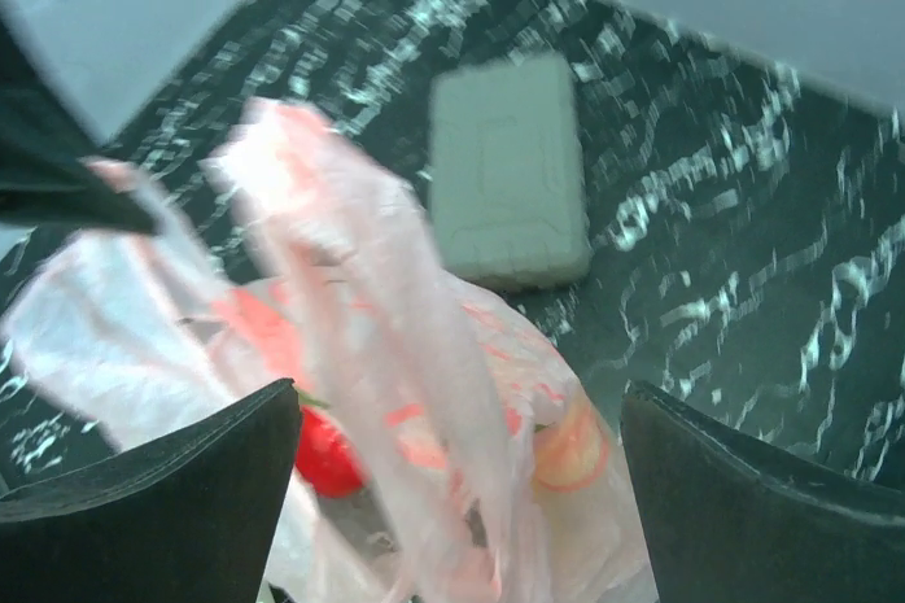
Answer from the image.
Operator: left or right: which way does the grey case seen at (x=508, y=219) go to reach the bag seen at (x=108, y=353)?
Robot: left
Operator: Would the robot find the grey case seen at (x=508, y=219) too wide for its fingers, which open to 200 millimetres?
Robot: no
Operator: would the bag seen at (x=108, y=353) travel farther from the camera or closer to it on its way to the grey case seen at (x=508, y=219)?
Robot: farther
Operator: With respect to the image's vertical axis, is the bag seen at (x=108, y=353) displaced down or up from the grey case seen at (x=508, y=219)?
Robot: down
